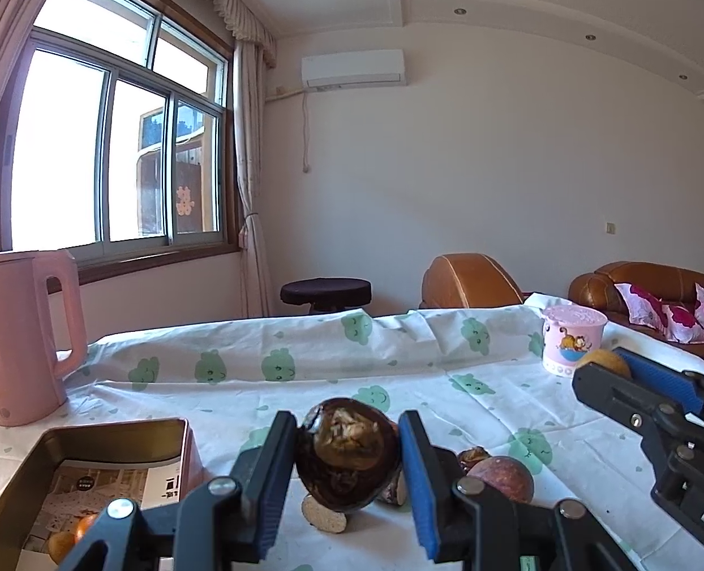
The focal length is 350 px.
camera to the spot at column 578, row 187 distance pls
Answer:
It's roughly 228 centimeters from the lens.
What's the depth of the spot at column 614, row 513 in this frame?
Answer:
The camera is 16 centimeters from the spot at column 614, row 513.
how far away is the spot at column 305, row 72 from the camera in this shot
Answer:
It's roughly 235 centimeters from the lens.
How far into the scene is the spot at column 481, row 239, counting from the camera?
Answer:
247 centimeters from the camera.
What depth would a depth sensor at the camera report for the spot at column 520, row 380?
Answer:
Its depth is about 40 centimeters.
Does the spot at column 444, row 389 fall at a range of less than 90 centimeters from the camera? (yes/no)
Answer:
yes
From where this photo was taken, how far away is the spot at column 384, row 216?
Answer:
I'd estimate 255 centimeters.
